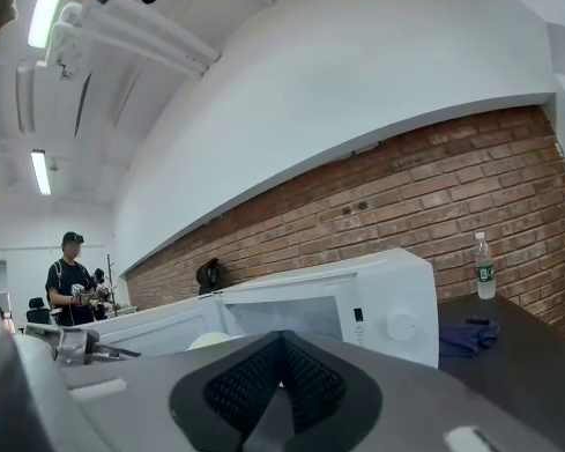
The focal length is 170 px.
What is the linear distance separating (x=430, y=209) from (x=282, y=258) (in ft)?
2.330

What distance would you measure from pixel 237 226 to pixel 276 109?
0.702 meters

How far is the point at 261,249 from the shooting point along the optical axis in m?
0.979

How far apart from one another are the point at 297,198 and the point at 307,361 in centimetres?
83.2

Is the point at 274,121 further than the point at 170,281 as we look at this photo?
No

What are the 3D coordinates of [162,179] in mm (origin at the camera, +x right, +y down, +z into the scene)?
(-1164, -474, 1512)

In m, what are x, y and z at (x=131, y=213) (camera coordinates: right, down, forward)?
(-2.278, -0.250, 2.182)

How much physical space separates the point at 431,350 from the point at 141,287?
3.417 meters

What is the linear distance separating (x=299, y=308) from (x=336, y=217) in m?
0.419

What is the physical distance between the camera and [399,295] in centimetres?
18.3

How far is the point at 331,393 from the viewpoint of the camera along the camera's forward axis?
54mm

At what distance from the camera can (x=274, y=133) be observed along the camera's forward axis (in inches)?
32.05

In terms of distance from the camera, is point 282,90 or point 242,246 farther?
point 242,246

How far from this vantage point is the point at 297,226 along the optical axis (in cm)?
86.6

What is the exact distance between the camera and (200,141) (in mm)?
1170

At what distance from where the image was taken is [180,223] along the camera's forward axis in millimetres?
1257

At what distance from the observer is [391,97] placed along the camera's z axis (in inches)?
21.22

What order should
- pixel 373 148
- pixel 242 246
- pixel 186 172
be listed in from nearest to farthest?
pixel 373 148, pixel 242 246, pixel 186 172

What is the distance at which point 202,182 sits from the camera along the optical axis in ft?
3.645

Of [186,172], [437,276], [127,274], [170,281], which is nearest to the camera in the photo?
[437,276]

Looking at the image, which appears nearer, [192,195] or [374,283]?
[374,283]

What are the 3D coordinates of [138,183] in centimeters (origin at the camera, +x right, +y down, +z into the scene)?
(-200.0, -64.4, 203.9)

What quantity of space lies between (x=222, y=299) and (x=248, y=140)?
819mm
